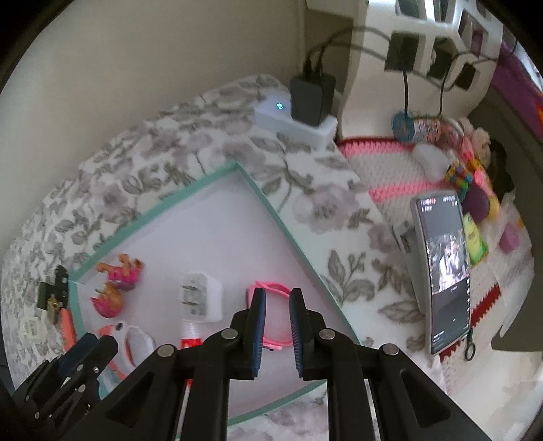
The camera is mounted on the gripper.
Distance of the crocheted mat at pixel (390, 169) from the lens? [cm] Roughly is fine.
25 centimeters or so.
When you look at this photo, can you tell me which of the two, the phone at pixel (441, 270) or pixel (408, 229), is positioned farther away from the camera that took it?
The more distant is pixel (408, 229).
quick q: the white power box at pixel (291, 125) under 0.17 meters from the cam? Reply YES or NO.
NO.
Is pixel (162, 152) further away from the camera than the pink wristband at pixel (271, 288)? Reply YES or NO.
YES.
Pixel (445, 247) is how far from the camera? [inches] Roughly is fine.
Depth: 6 inches.
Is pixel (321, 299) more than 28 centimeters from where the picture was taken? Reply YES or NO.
NO.
